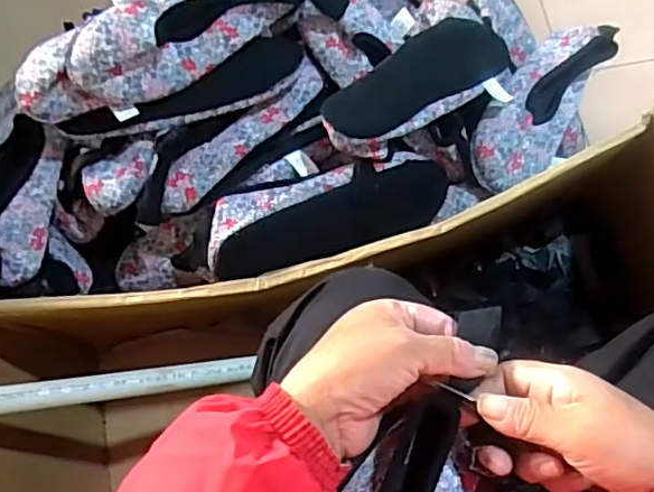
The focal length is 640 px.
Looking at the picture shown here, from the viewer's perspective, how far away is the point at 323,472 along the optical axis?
33.0cm

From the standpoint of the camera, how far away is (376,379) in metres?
0.339

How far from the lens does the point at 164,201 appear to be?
26.66 inches

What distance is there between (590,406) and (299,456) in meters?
0.154

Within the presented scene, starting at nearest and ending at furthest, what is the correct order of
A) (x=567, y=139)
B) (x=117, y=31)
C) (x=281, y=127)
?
(x=117, y=31)
(x=281, y=127)
(x=567, y=139)

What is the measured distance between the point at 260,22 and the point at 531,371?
0.504 m

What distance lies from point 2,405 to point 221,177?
28.9 centimetres

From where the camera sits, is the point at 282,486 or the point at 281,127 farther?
the point at 281,127

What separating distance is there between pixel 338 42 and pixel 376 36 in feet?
0.137

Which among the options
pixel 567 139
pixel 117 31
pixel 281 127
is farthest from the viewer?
pixel 567 139

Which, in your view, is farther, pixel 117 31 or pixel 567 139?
pixel 567 139

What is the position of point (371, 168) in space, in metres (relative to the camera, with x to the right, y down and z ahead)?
(0.046, -0.076, 0.646)

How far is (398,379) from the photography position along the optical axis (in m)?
0.345

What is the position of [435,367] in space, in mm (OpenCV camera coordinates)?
(62, 68, 355)

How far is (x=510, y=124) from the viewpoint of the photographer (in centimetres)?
70.3

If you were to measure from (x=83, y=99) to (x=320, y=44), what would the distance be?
0.247 metres

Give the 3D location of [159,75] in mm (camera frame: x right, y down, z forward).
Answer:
(-162, -167, 675)

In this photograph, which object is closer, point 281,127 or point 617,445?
point 617,445

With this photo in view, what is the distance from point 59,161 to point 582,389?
0.617 m

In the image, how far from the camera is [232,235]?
24.32 inches

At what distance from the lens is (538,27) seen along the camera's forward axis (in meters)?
1.048

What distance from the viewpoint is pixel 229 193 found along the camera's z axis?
667 mm

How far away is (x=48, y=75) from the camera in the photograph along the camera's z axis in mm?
676
